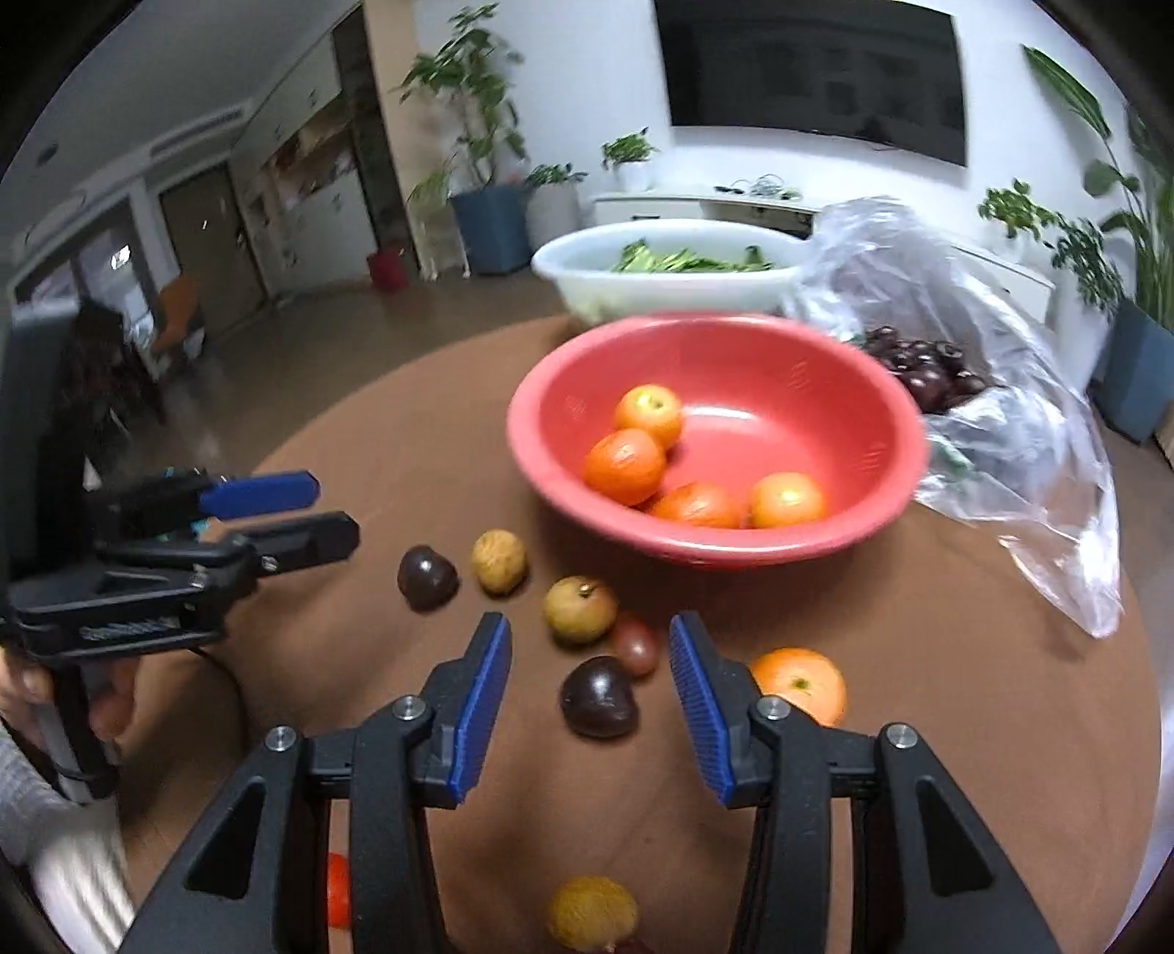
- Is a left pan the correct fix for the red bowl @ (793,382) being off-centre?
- No.
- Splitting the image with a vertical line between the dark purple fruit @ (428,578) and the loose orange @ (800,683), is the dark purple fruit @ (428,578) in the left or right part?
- Left.
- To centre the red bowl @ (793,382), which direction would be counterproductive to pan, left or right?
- Left.
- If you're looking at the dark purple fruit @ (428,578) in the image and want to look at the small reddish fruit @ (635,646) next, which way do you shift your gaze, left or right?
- Right.
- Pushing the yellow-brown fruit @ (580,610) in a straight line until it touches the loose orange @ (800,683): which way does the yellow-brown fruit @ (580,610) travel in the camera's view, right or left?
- Right.
